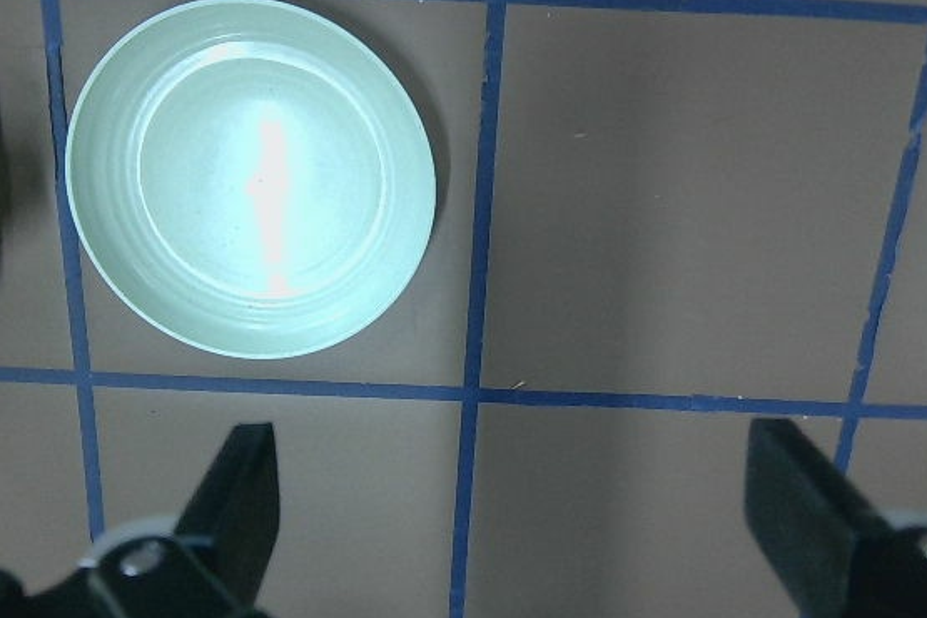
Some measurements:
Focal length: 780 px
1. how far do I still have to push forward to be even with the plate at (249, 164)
~29 cm
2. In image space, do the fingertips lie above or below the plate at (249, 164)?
below
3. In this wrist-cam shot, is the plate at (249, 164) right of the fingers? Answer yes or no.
no
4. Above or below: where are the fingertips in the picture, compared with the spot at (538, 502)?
above
